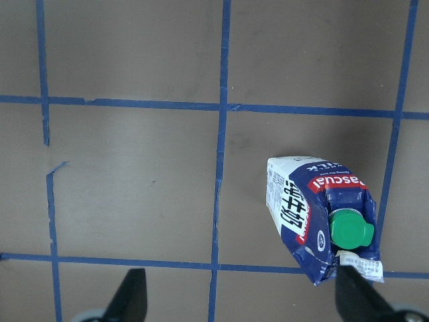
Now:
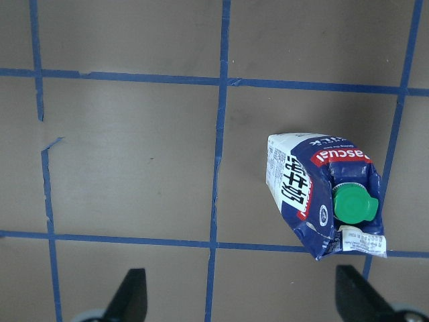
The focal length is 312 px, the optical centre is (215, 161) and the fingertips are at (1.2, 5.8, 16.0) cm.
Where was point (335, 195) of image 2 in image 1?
[331, 221]
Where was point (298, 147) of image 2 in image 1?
[296, 172]
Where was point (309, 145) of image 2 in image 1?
[306, 171]
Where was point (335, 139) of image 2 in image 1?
[331, 165]
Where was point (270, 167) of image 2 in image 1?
[270, 190]
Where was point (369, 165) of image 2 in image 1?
[364, 191]
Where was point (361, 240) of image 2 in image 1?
[358, 265]
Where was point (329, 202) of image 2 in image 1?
[326, 228]
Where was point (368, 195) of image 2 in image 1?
[364, 221]
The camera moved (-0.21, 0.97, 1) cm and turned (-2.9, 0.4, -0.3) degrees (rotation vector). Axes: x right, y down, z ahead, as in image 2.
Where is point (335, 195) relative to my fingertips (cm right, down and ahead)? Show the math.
Same point in image 1: (331, 221)
Lens distortion: small
Corrected for the turn = (331, 221) rotated by (2.9, -0.4, 0.3) degrees = (327, 205)
Shift in y = 205 - 195 = 10 px
Pixels from centre = 205 - 161 = 44 px
Depth = (focal length × move down - pixels from centre × move ahead) / shift = (312 × 0.97 - 44 × 1) / 10 = (302.64 - 44) / 10 = 258.64 / 10 = 25.9 cm
Right of the camera = (x - centre x) × depth / focal length = (335 - 215) × 25.9 / 312 = 10.0 cm
Down from the camera = (y - centre y) × depth / focal length = (195 - 161) × 25.9 / 312 = 2.8 cm
From the fingertips = (right, down, depth) - fingertips = (10.0, 2.8, 25.9) - (1.2, 5.8, 16.0) = (8.8, -3.0, 9.9) cm
Would the fingertips close on that exact spot? no
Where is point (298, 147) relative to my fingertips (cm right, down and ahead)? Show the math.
Same point in image 1: (296, 172)
Lens distortion: small
Corrected for the turn = (296, 172) rotated by (2.9, -0.4, 0.3) degrees = (294, 157)
Shift in y = 157 - 147 = 10 px
Pixels from centre = 157 - 161 = -4 px
Depth = (focal length × move down - pixels from centre × move ahead) / shift = (312 × 0.97 - (-4) × 1) / 10 = (302.64 - (-4)) / 10 = 306.64 / 10 = 30.7 cm
Right of the camera = (x - centre x) × depth / focal length = (298 - 215) × 30.7 / 312 = 8.2 cm
Down from the camera = (y - centre y) × depth / focal length = (147 - 161) × 30.7 / 312 = -1.4 cm
From the fingertips = (right, down, depth) - fingertips = (8.2, -1.4, 30.7) - (1.2, 5.8, 16.0) = (7.0, -7.2, 14.7) cm
Would the fingertips close on that exact spot? no
